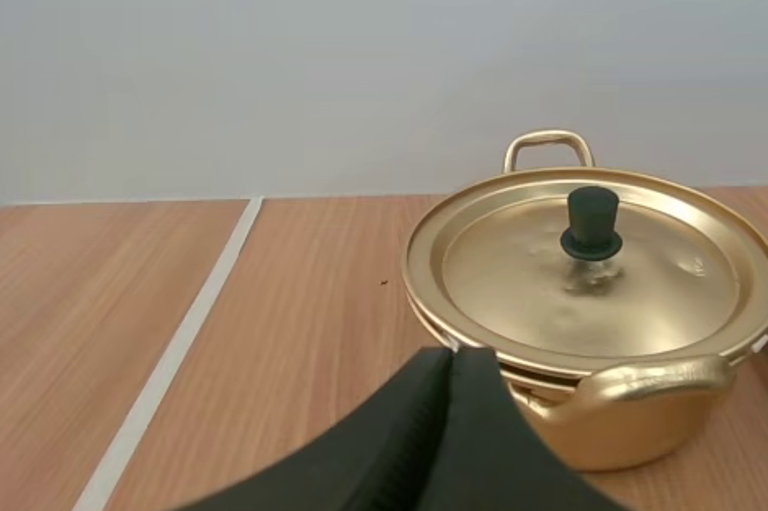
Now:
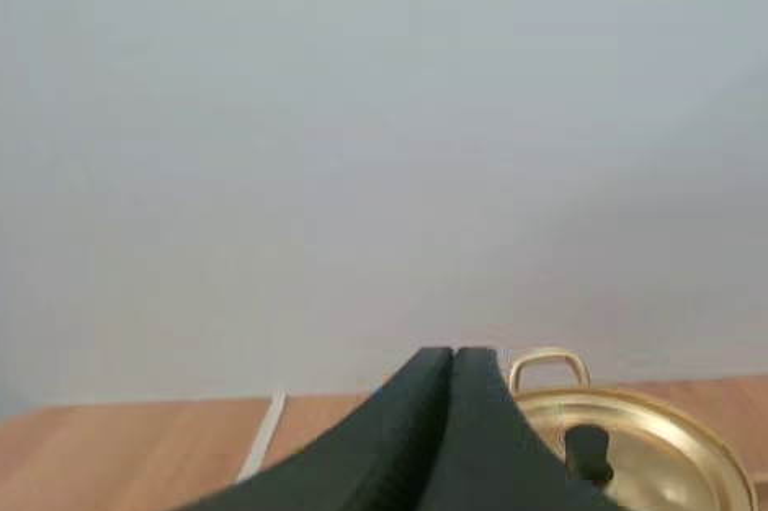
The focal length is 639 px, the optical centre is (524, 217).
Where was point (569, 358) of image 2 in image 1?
[572, 138]
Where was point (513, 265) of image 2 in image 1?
[511, 50]
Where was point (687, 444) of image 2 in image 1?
[703, 222]
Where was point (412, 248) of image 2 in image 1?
[396, 27]
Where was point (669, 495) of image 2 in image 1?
[682, 265]
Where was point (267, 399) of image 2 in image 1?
[243, 201]
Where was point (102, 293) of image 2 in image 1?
[45, 75]
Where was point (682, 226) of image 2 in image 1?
[703, 7]
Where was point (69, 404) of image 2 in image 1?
[29, 203]
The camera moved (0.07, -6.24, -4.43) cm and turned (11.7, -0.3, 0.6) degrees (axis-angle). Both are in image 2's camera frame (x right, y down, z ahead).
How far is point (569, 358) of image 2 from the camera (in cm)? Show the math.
In image 1: (572, 138)
Lens distortion: small
With the camera's turn undone = (572, 138) rotated by (-11.7, 0.3, -0.6) degrees = (575, 268)
Shift in y = 268 - 358 = -90 px
Pixels from centre = 268 - 217 = 51 px
Depth = (focal length × move down - pixels from centre × move ahead) / shift = (639 × (-6.24) - 51 × (-4.43)) / (-90) = (-3987.36 - (-225.93)) / (-90) = -3761.43 / (-90) = 41.8 cm
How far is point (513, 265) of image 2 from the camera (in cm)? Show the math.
In image 1: (511, 50)
Lens distortion: small
With the camera's turn undone = (511, 50) rotated by (-11.7, 0.3, -0.6) degrees = (514, 184)
Shift in y = 184 - 265 = -81 px
Pixels from centre = 184 - 217 = -33 px
Depth = (focal length × move down - pixels from centre × move ahead) / shift = (639 × (-6.24) - (-33) × (-4.43)) / (-81) = (-3987.36 - 146.19) / (-81) = -4133.55 / (-81) = 51.0 cm
